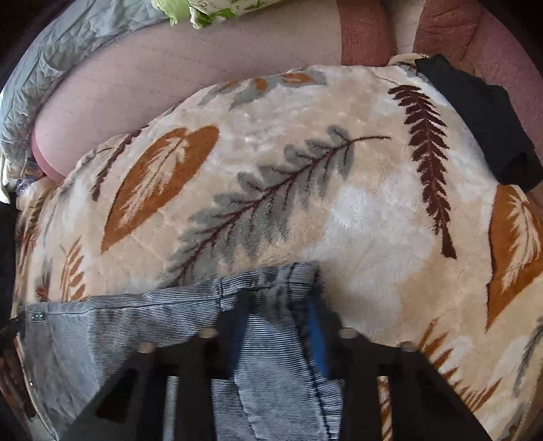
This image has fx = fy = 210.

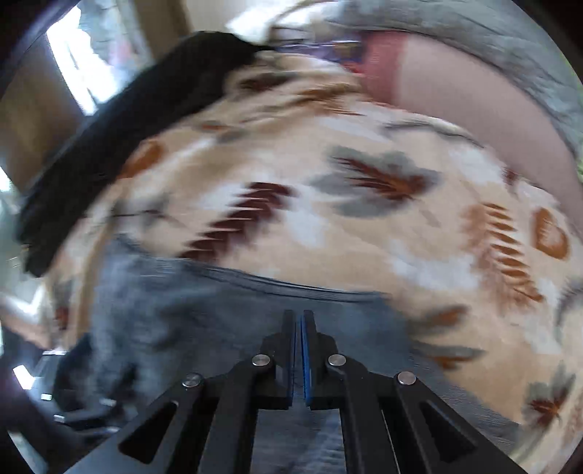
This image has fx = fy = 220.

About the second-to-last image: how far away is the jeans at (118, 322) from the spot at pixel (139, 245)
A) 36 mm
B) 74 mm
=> B)
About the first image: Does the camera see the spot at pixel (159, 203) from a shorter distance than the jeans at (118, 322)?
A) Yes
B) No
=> B)
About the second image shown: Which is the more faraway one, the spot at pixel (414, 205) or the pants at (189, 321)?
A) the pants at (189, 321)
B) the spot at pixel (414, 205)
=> B)
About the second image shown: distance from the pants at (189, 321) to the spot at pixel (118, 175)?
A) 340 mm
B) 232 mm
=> A)
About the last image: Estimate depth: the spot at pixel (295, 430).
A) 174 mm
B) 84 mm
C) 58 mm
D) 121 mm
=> D)
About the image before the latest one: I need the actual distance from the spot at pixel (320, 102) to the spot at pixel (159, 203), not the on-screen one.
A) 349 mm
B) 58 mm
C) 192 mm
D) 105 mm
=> C)
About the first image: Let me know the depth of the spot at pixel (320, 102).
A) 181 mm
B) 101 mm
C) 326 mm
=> A)
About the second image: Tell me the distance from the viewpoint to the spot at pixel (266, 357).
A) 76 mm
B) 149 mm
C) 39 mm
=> A)
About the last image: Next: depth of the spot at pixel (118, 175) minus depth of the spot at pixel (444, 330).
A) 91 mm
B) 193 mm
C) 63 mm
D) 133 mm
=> D)
